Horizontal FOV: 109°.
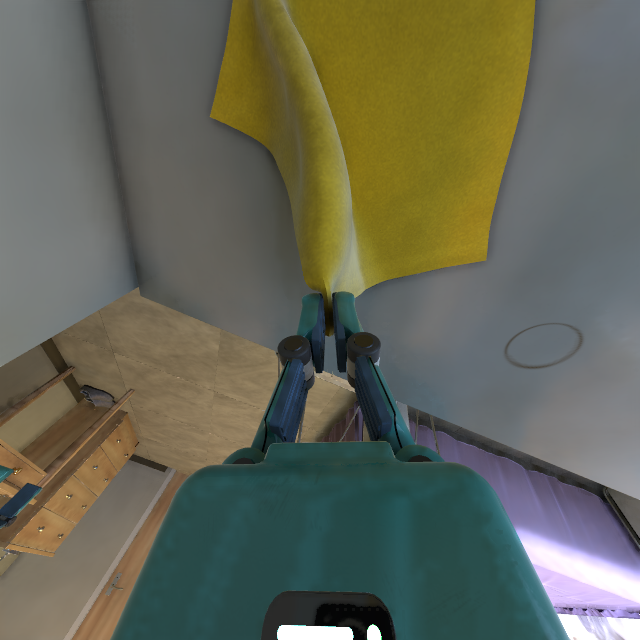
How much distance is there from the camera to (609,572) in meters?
1.06

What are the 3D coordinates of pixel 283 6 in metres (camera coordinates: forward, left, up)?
(0.137, 0.022, 0.188)

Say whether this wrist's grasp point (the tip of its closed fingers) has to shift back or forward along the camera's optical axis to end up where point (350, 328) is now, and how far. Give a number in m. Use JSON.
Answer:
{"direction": "back", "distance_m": 0.027}

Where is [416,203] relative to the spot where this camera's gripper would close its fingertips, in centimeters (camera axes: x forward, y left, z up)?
(6.6, -8.0, 10.4)

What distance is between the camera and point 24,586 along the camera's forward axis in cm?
210.1

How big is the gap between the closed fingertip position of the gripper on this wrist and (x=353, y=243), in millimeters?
103

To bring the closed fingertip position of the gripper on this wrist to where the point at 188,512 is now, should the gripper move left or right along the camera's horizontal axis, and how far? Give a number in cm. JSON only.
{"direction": "left", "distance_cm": 3.2}

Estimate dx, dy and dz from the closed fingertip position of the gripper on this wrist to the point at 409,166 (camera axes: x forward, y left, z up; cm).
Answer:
(5.2, -6.8, 12.8)

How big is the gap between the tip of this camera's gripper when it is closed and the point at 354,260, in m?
0.09

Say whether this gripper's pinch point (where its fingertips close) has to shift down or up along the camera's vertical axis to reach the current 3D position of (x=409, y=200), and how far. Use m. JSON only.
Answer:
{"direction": "up", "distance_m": 0.107}

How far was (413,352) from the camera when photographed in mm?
308

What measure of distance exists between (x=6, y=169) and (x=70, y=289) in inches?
4.60

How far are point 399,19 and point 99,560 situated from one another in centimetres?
415.1

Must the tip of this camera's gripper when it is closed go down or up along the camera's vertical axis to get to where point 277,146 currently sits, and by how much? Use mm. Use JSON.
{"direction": "up", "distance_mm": 142}

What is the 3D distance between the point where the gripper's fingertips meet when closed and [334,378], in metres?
0.87

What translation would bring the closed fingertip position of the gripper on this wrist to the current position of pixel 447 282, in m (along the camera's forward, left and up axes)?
(0.106, -0.130, 0.041)

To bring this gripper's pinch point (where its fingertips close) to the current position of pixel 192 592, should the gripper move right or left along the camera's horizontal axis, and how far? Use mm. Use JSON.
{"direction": "left", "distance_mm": 26}

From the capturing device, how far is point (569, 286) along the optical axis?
0.728 feet

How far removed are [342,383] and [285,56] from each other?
41.55 inches

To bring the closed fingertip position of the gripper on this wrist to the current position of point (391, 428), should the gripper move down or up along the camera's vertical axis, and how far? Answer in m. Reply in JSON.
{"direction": "down", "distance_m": 0.035}
